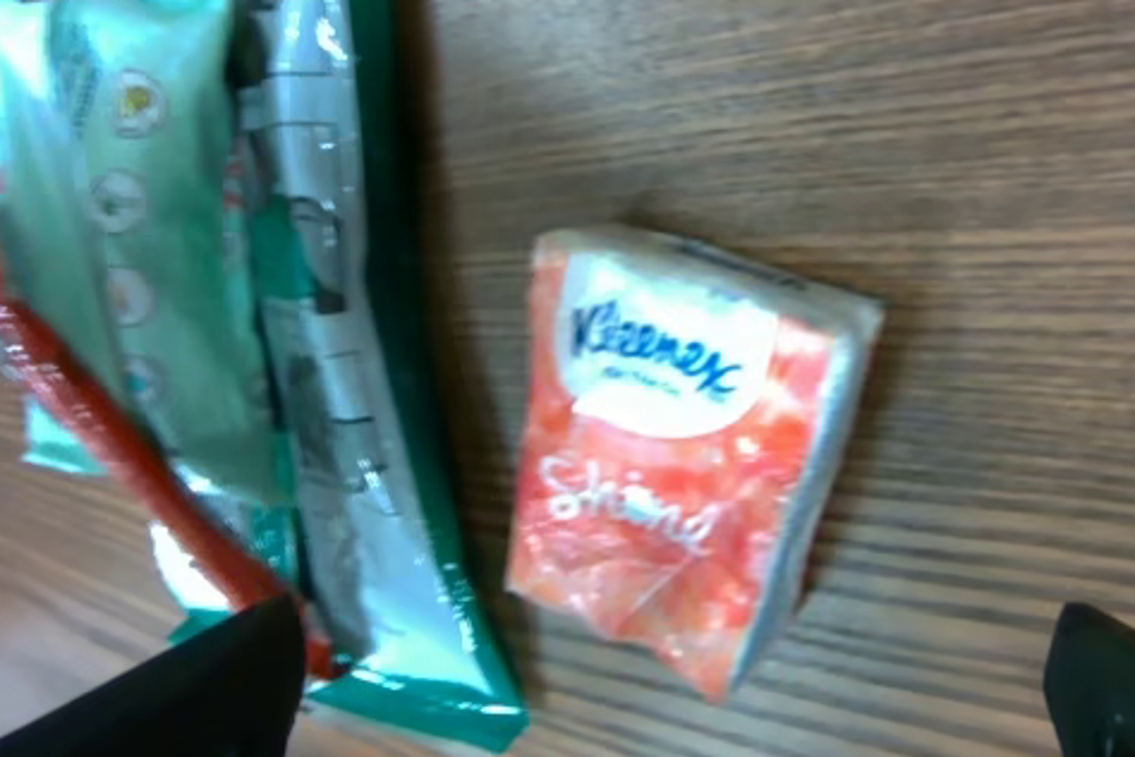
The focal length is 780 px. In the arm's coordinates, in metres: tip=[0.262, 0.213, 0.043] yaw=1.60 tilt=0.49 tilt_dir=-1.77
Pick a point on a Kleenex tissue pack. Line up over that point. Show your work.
Kleenex tissue pack: at (683, 482)
Going straight down, the gripper lands at: (764, 527)
Offset right in the image ≈ -0.014 m
Offset up in the image ≈ 0.004 m
Image right, in the arm's axes = (cos(yaw), sin(yaw)) = (cos(1.60), sin(1.60)) = (-0.029, 1.000)
Image up, in the arm's axes = (-sin(yaw), cos(yaw)) = (-1.000, -0.029)
Move = offset right × image right + offset up × image up = -0.014 × (-0.029, 1.000) + 0.004 × (-1.000, -0.029) = (-0.004, -0.014) m
New position = tip + move = (0.262, 0.213) + (-0.004, -0.014) = (0.258, 0.199) m
Length of the move = √((-0.004)² + (-0.014)²) = 0.015 m
Lined up before the move (within 0.02 m)? 0.015 < 0.02, so yes
